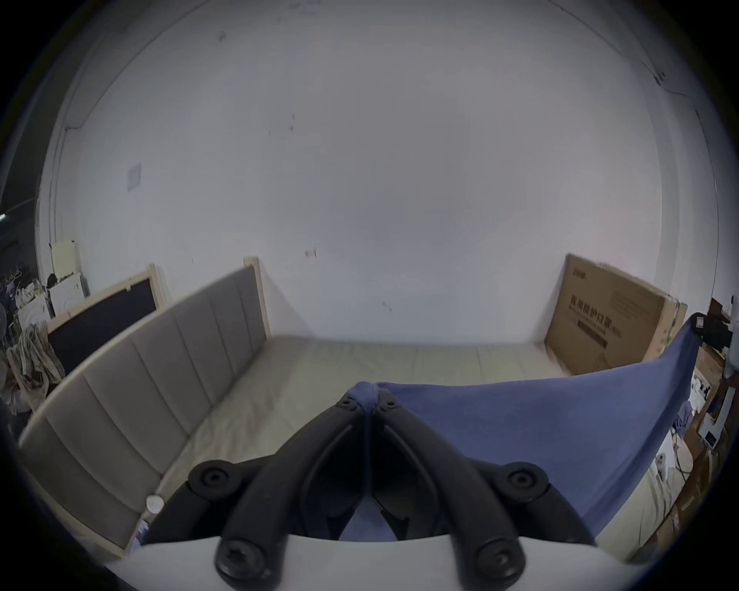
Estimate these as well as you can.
Need depth of the beige mattress located at [321, 379] from the camera. (Unit: millimeters) Answer in a sentence.

The image puts the beige mattress located at [321, 379] at a depth of 742 millimetres.

Is pixel [542, 181] further back in the scene than pixel [226, 249]? Return a boolean.

false

For the log: distance between the beige mattress located at [321, 379] and pixel [542, 181]? (Unit: millimeters) Answer in a sentence.

From the beige mattress located at [321, 379] to pixel [542, 181] it is 1224 millimetres.

